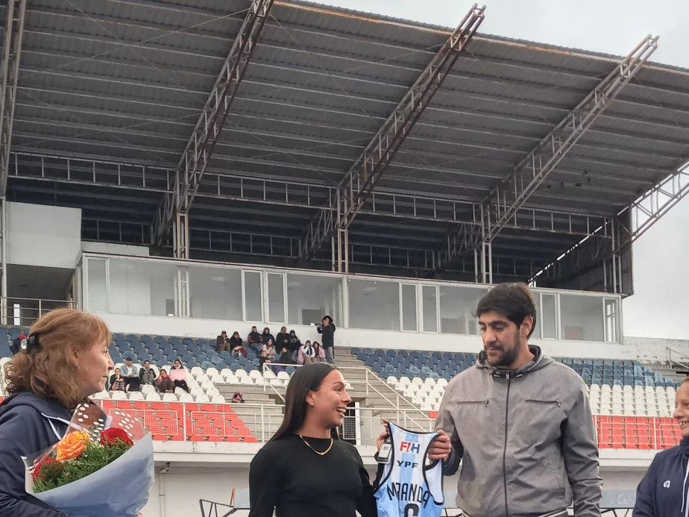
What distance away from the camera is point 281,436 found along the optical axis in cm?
407

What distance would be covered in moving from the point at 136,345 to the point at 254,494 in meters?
21.0

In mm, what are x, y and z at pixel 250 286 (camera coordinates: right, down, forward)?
(-2673, 788, 29054)

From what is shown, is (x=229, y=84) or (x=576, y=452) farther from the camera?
(x=229, y=84)

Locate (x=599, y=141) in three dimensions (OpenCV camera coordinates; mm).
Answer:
(7216, -3308, 28774)

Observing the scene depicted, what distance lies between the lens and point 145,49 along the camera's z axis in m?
23.2

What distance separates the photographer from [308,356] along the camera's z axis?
24.0 m

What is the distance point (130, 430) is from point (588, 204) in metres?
31.0

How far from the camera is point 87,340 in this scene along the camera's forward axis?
320 centimetres

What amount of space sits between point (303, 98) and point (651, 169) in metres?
11.5

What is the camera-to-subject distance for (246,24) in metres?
22.5

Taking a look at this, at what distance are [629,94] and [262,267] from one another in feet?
36.5

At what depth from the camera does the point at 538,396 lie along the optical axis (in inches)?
168

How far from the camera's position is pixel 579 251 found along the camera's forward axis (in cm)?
3534

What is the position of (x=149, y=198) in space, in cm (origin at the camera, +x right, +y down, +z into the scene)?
(-584, -181, 3047)

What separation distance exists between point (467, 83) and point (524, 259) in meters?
12.6

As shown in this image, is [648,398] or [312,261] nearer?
[648,398]

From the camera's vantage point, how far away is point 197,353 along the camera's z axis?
81.2 feet

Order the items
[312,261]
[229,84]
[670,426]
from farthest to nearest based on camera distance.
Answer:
[312,261]
[229,84]
[670,426]

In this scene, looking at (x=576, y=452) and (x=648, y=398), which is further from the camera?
(x=648, y=398)

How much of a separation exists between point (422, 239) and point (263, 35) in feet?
42.1

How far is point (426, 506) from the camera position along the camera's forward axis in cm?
420

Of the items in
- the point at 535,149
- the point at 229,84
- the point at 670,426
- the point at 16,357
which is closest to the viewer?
the point at 16,357
